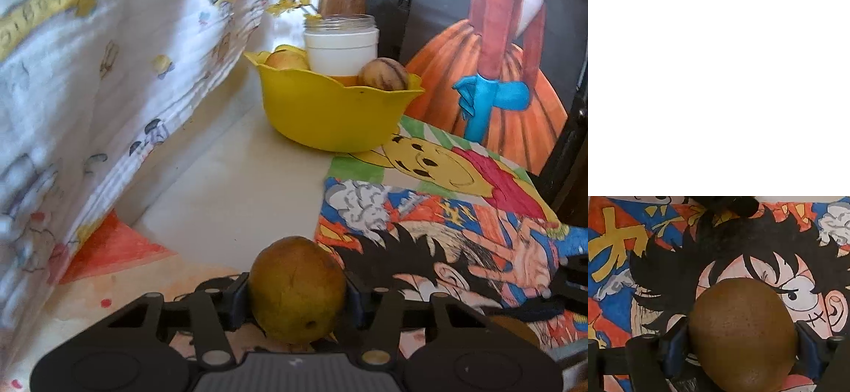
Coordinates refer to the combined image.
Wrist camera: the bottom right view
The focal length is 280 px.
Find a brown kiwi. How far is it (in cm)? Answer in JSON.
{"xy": [742, 336], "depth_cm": 11.7}
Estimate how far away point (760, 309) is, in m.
0.123
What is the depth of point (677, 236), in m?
0.209
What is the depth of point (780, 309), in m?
0.128
